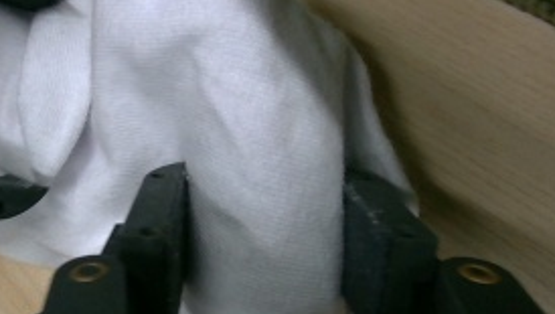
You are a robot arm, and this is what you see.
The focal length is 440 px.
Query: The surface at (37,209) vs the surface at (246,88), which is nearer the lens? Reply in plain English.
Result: For the surface at (37,209) versus the surface at (246,88), closer to the camera is the surface at (246,88).
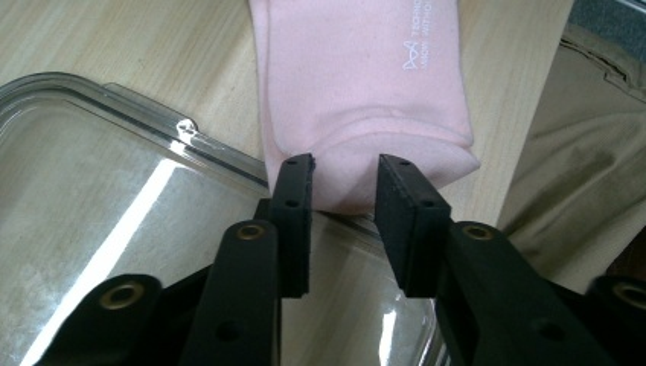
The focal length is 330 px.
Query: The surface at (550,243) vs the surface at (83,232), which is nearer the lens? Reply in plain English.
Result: For the surface at (550,243) versus the surface at (83,232), closer to the camera is the surface at (83,232).
